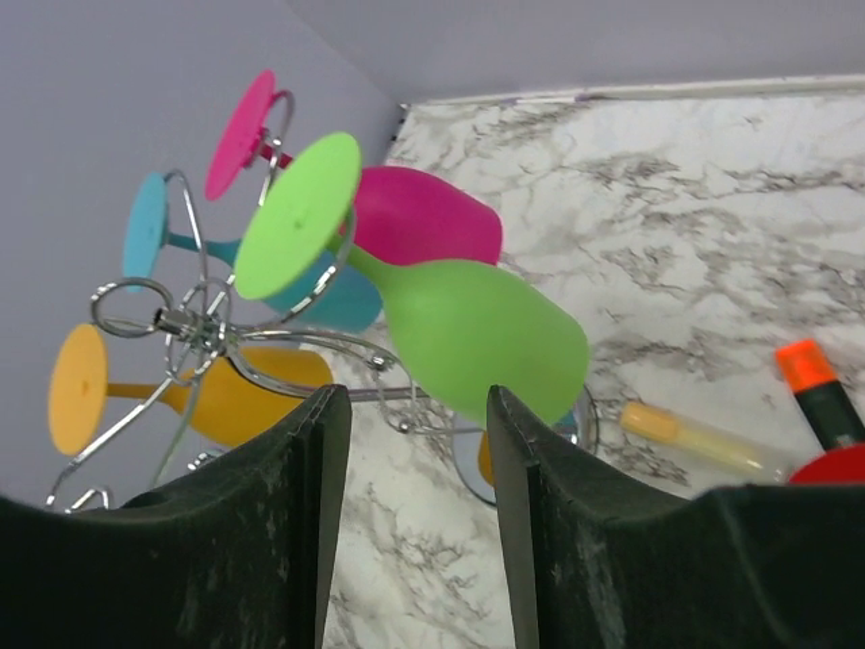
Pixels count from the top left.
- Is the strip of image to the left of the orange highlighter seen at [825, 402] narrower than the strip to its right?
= no
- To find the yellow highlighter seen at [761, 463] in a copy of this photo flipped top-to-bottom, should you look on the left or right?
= right
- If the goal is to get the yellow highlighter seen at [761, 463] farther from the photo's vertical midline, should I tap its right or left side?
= left
